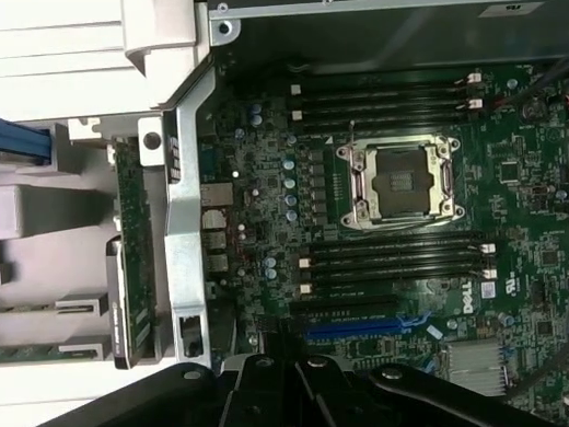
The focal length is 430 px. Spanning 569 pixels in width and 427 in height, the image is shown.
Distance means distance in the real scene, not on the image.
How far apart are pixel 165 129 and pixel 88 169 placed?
0.567ft

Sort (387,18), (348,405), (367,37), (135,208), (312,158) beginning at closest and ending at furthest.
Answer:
(348,405), (387,18), (367,37), (135,208), (312,158)

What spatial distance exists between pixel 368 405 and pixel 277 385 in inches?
0.80

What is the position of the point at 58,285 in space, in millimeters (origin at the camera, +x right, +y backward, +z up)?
(-191, -354, -61)

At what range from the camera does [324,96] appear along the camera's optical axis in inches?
13.76

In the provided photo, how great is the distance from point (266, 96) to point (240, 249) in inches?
4.95

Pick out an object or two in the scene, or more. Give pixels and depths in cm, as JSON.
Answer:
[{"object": "bare CPU socket", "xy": [395, 183], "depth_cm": 35.8}]

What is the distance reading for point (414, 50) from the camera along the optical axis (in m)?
0.316

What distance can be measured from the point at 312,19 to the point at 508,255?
26.7 centimetres

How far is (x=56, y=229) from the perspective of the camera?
10.66 inches

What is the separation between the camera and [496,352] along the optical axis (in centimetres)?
36.6

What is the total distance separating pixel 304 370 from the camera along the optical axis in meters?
0.108

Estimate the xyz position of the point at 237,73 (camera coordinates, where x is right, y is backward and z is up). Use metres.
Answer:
(-0.036, -0.323, 0.106)

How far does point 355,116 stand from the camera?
0.353 meters

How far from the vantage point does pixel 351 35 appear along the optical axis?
0.264m

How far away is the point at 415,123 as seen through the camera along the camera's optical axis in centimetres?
35.8

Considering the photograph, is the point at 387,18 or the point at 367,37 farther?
the point at 367,37

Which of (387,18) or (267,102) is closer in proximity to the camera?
(387,18)
